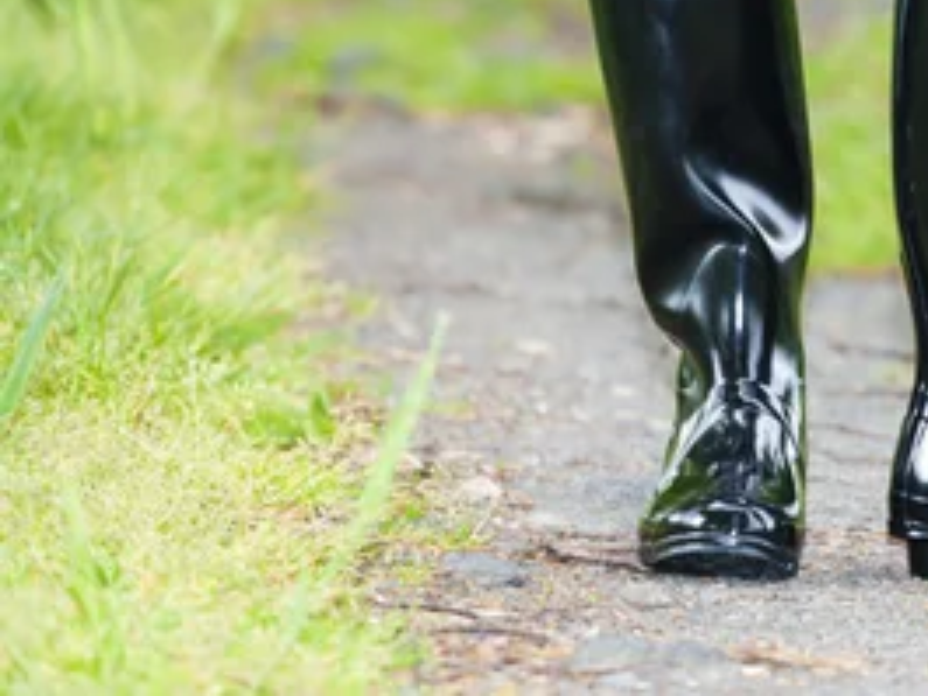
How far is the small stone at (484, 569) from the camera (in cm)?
486.5
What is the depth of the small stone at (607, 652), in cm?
473.9
